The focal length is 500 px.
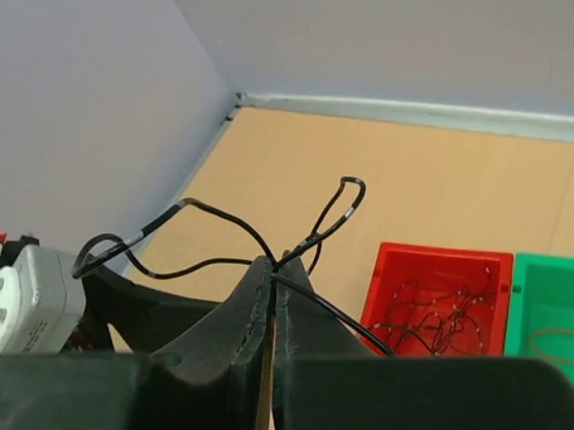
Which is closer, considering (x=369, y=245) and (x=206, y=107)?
(x=369, y=245)

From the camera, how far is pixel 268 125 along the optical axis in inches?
30.38

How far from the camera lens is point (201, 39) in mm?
773

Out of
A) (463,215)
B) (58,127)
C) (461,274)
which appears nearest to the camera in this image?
(461,274)

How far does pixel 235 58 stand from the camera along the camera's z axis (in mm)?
771

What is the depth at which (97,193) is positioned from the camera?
2.279ft

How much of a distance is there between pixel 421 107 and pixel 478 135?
9.2 centimetres

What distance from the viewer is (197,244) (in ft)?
2.255

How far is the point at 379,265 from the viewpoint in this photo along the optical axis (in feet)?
1.521

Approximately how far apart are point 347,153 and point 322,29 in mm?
163

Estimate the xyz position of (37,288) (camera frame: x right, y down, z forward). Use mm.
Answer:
(-108, 31, 216)

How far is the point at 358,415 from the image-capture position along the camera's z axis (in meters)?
0.032

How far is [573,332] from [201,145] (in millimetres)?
601

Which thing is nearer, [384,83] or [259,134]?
[384,83]

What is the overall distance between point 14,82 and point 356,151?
0.426m

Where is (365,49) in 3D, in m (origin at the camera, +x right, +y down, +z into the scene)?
(0.099, -0.210, 0.626)

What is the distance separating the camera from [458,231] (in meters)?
0.540

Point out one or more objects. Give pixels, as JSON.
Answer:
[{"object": "thin black wire", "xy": [211, 212]}]
